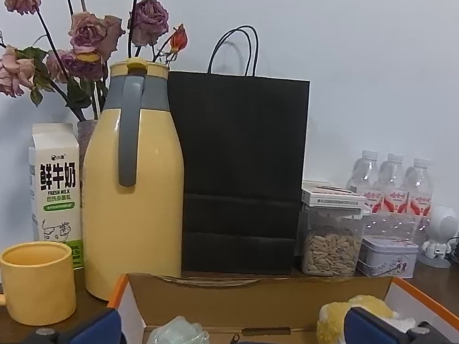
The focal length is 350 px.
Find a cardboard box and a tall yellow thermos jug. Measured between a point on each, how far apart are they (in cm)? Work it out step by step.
Cardboard box: pixel (257, 309), depth ≈ 39.2 cm
Tall yellow thermos jug: pixel (132, 212), depth ≈ 41.0 cm
Difference in the image plane ≈ 18.6 cm
Depth difference = 41.0 − 39.2 = 1.8 cm
Distance = √(difference in the image plane² + depth difference²) = √(18.6² + 1.8²) = 18.7 cm
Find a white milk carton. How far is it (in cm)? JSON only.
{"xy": [53, 155], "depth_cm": 47.1}
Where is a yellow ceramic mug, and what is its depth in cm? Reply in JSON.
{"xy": [38, 294], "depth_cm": 34.9}
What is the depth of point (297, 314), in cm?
40.2
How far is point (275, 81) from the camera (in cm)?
52.7
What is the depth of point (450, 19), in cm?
61.4
